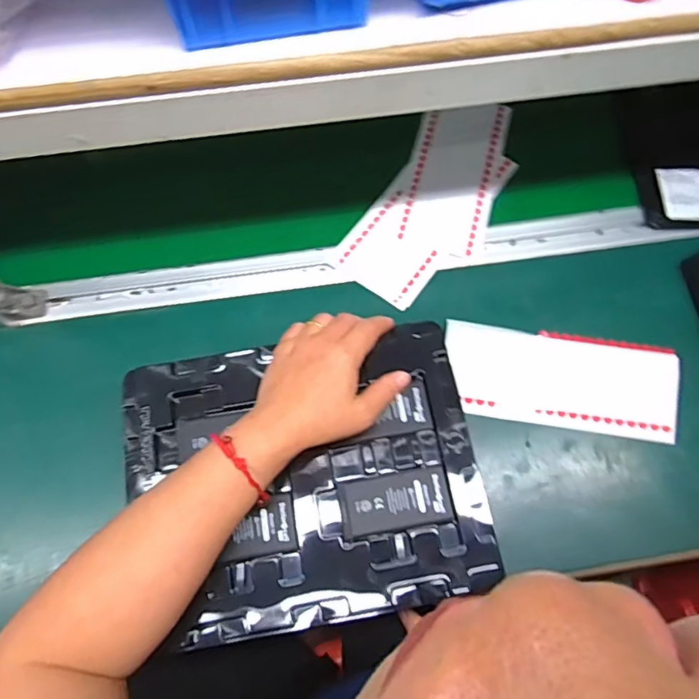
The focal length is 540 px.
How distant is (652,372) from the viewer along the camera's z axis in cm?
49.7

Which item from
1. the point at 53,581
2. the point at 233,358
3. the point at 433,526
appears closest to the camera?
the point at 53,581

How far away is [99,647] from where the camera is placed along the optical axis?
0.34 meters

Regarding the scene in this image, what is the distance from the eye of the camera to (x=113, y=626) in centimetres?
34.3

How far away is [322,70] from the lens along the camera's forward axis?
14.09 inches

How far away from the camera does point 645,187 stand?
1.888 feet

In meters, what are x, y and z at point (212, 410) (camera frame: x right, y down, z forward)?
(-0.115, 0.051, 0.455)

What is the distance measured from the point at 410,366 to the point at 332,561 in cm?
16.7

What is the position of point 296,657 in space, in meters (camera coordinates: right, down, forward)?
(-0.062, 0.361, 0.638)

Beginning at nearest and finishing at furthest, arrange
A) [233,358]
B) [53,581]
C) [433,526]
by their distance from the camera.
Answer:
[53,581], [433,526], [233,358]

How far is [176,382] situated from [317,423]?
0.14 meters

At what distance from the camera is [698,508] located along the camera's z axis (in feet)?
1.57

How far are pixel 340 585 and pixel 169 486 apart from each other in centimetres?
14.6

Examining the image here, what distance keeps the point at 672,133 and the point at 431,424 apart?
0.42m

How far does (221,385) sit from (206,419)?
0.102 ft

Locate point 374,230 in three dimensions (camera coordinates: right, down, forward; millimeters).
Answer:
(26, -124, 565)

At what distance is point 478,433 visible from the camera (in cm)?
49.3

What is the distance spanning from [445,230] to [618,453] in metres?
0.27

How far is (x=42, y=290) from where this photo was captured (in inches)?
21.24

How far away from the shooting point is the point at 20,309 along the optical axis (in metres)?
0.53

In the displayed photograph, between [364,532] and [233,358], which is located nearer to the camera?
[364,532]

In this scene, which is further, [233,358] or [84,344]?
[84,344]

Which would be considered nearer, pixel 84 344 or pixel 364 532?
pixel 364 532
